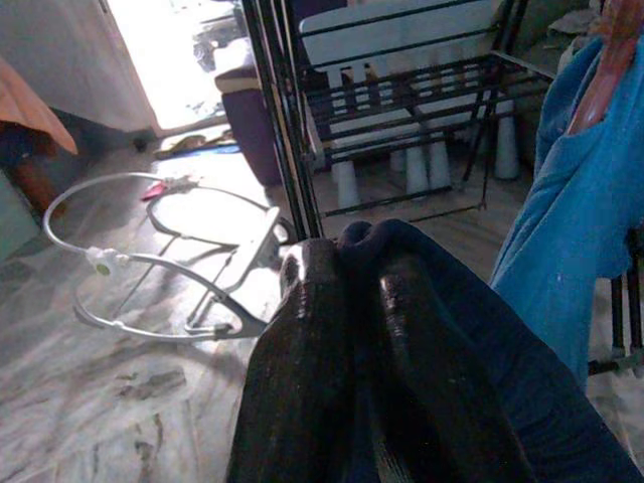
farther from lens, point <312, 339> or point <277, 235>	Point <277, 235>.
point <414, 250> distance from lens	8.6 centimeters.
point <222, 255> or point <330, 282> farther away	Point <222, 255>.
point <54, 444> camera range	89.9 centimeters.
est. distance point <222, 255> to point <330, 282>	130.2 centimeters.
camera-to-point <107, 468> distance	83.5 centimeters.
